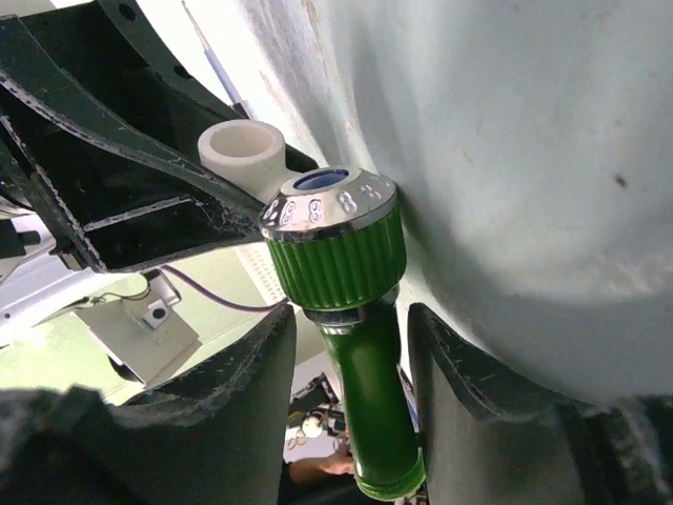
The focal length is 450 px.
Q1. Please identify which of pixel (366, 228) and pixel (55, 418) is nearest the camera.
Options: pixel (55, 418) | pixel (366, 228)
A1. pixel (55, 418)

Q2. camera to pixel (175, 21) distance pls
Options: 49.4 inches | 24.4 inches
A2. 24.4 inches

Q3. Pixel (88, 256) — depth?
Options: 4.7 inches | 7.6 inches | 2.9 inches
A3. 7.6 inches

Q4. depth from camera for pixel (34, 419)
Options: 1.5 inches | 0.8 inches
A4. 1.5 inches

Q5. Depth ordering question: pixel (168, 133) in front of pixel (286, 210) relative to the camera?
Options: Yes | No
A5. No

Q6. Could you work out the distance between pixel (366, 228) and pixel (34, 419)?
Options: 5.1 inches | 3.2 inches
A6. 3.2 inches

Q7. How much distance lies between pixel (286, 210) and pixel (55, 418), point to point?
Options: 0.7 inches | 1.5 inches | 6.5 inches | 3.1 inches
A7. 3.1 inches

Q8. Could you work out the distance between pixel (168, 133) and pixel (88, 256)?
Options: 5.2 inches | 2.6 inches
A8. 2.6 inches

